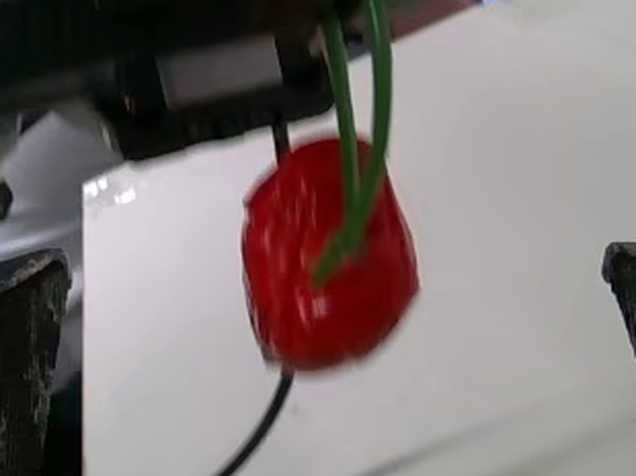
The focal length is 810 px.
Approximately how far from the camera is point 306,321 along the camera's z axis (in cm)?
10.4

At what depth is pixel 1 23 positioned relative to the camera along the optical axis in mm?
108

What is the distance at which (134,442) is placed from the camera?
1.221ft

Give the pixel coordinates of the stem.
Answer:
(345, 103)

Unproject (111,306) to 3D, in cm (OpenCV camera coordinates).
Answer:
(-12.6, 4.2, 48.4)

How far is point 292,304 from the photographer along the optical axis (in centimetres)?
10.5

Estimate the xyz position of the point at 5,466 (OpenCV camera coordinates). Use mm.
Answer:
(-31, 22, 77)

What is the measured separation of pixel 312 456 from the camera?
33.1 centimetres

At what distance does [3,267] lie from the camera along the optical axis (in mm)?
89

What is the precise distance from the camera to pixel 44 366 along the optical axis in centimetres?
9.3

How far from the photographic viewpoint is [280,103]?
12.8cm
